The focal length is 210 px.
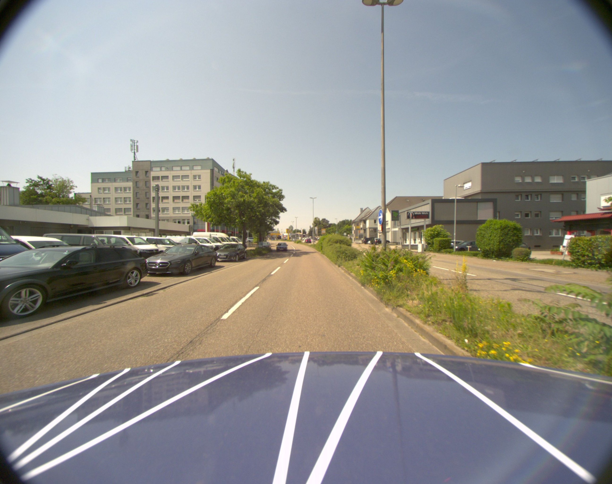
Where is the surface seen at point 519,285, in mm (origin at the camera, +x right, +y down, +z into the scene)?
(7879, 1536, 7976)

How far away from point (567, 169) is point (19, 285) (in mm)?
57541

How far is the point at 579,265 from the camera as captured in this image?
11.2 m

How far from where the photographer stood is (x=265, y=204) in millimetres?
24140

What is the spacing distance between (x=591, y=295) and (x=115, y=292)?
15.6 metres

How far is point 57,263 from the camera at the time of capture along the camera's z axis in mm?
6271

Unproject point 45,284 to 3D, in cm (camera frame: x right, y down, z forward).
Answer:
(-610, 93, 502)

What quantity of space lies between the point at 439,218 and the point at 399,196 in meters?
26.3

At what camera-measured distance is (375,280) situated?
6.36 meters

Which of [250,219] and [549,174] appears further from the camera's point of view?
[549,174]

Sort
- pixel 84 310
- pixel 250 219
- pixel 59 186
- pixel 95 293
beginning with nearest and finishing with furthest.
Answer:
pixel 84 310 < pixel 95 293 < pixel 250 219 < pixel 59 186

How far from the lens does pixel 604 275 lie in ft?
32.5

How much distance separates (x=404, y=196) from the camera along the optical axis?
56632mm

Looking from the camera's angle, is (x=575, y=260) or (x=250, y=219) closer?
(x=575, y=260)

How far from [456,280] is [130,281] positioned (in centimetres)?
965

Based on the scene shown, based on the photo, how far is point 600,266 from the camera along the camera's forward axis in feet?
34.7

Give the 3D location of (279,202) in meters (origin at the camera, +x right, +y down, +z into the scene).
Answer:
(-3.14, -4.80, 24.79)

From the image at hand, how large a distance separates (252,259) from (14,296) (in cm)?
1569

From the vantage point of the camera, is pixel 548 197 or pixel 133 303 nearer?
pixel 133 303

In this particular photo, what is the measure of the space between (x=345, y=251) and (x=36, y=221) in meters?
28.7

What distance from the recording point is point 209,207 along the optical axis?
761 inches

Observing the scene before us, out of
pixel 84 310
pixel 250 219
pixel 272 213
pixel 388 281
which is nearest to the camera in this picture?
pixel 388 281

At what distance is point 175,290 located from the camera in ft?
26.3
